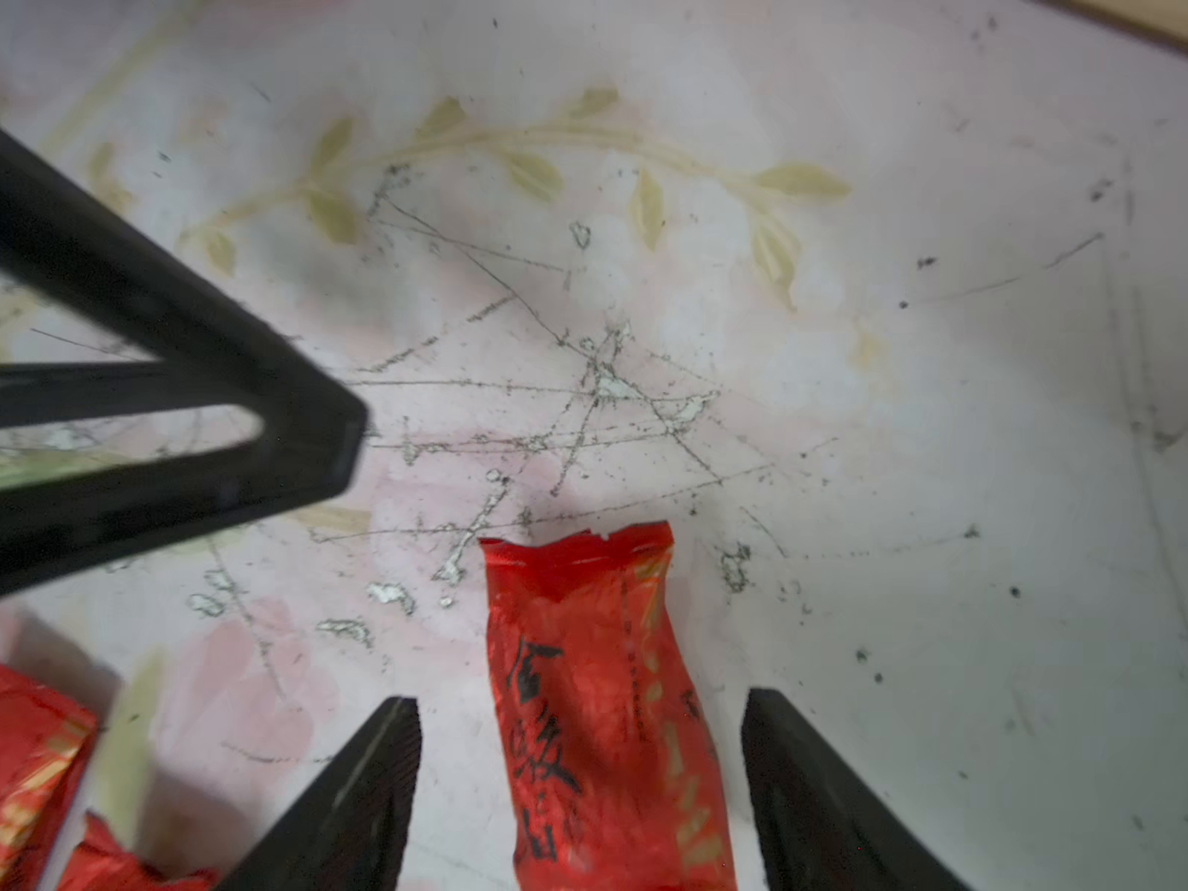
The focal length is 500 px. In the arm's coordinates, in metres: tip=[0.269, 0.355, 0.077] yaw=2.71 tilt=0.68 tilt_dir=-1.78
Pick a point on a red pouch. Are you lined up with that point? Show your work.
Red pouch: at (610, 756)
Where the gripper would land if lowered vertically: (599, 681)
Error right in the image ≈ 0.003 m
Error up in the image ≈ -0.015 m
Image right, in the arm's axes = (cos(yaw), sin(yaw)) = (cos(2.71), sin(2.71)) = (-0.908, 0.418)
Image up, in the arm's axes = (-sin(yaw), cos(yaw)) = (-0.418, -0.908)
Move = error right * image right + error up * image up = 0.003 * (-0.908, 0.418) + (-0.015) * (-0.418, -0.908) = (0.004, 0.015) m
Goal = tip + move = (0.269, 0.355) + (0.004, 0.015) = (0.273, 0.370) m
Distance to move = sqrt(0.004^2 + 0.015^2) = 0.016 m
Lined up (within 0.02 m)? 0.016 < 0.02, so yes
